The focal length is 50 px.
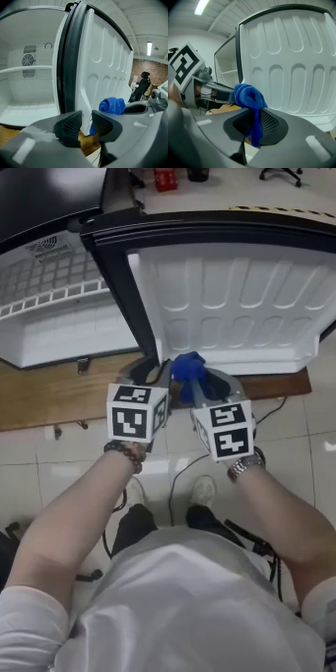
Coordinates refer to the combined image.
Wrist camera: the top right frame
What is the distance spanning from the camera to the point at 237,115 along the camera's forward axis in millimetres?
69

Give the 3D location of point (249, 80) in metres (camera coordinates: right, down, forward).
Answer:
(-0.009, -0.013, 0.174)

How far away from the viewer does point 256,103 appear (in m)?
0.094

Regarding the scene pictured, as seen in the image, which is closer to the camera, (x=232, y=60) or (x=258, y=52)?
(x=258, y=52)

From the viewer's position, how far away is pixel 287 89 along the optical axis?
4.62 inches

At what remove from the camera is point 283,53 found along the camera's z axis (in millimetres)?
100

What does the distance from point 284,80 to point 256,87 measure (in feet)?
0.301

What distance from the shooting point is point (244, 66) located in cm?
16.0

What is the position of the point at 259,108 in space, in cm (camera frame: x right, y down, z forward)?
(1.5, 5.1, 9.7)

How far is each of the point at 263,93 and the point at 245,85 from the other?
0.082 metres

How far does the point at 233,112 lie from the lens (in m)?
0.075

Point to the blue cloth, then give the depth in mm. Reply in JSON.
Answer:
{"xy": [248, 97], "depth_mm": 95}

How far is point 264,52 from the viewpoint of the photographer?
0.420 feet

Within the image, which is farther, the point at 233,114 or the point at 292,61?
the point at 292,61

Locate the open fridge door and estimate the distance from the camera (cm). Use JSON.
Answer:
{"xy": [296, 62], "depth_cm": 8.8}

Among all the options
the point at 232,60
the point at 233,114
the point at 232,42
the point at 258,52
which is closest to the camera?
the point at 233,114

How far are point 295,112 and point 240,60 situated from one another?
0.868 ft

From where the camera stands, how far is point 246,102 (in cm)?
9.4

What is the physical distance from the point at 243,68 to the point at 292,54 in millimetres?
150
